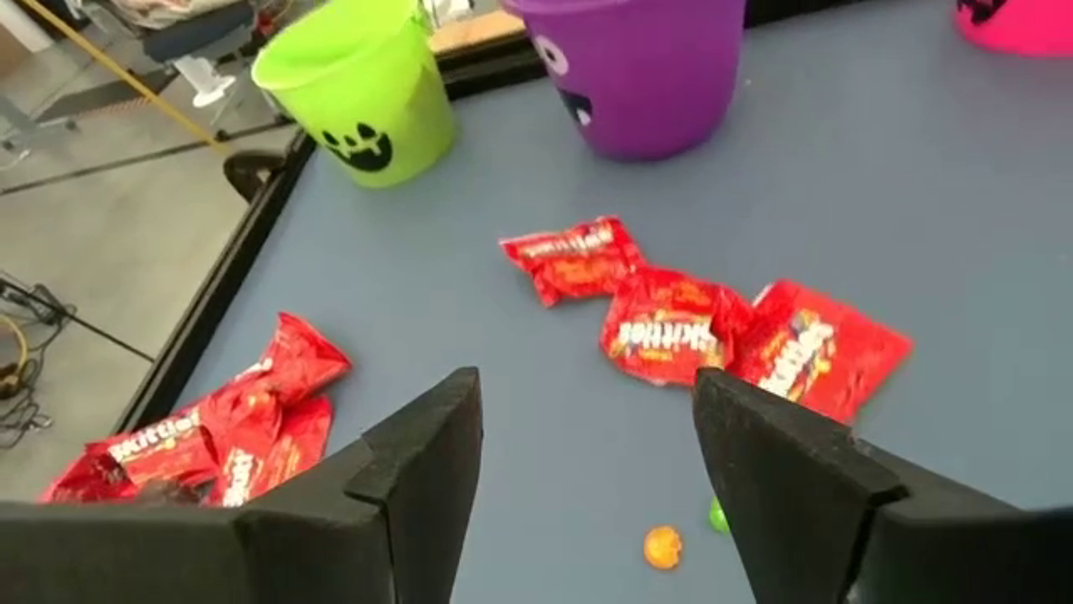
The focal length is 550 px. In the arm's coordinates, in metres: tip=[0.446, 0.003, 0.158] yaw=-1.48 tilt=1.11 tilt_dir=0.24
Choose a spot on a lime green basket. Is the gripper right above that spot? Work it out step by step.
Lime green basket: pixel (344, 67)
Going straight down, the gripper lands: below the image
Gap right in the image ≈ -0.170 m
Gap up in the image ≈ 0.333 m
Image right, in the arm's axes = (cos(yaw), sin(yaw)) = (cos(-1.48), sin(-1.48)) = (0.091, -0.996)
Image up, in the arm's axes = (-sin(yaw), cos(yaw)) = (0.996, 0.091)
Move = gap right × image right + gap up × image up = -0.170 × (0.091, -0.996) + 0.333 × (0.996, 0.091) = (0.316, 0.200) m
New position = tip + move = (0.446, 0.003) + (0.316, 0.200) = (0.762, 0.203) m
Length of the move = √(0.316² + 0.200²) = 0.374 m
Lined up (within 0.02 m)? 0.374 ≥ 0.02, so no
